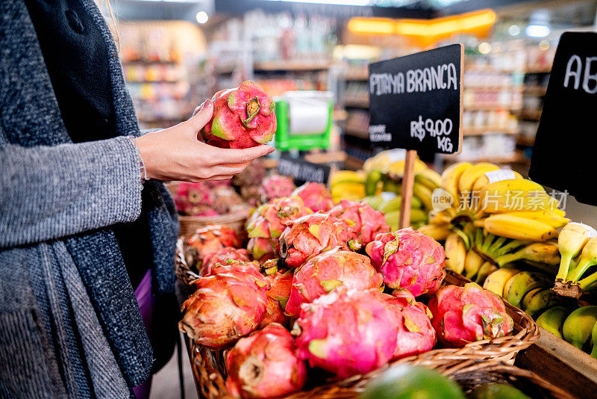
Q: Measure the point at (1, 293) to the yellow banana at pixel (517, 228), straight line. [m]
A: 0.687 m
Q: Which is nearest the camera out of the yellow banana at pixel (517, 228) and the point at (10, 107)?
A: the point at (10, 107)
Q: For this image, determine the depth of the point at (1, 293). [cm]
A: 47.3 cm
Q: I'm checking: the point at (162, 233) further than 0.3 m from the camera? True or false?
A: true
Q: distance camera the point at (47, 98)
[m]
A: 0.506 m
